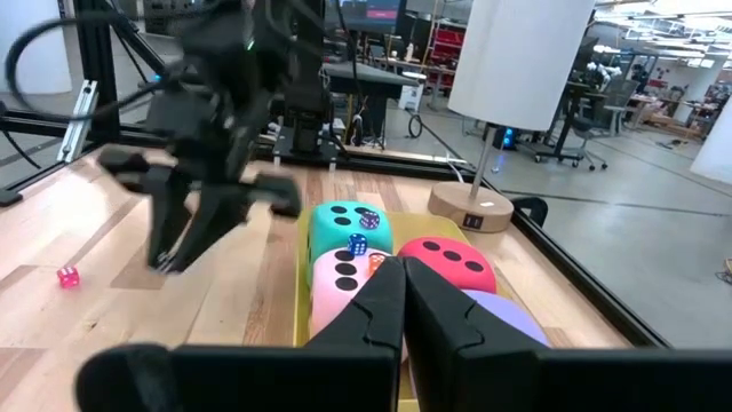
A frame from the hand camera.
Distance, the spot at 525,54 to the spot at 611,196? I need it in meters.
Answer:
3.845 meters
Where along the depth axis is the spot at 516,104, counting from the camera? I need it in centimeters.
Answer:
50.1 centimeters
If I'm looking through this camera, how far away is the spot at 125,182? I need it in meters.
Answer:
0.360 meters
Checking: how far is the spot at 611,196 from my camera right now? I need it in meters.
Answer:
3.651 meters
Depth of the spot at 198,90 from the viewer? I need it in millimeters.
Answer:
301 millimeters
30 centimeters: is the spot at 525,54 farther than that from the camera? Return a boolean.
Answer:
true
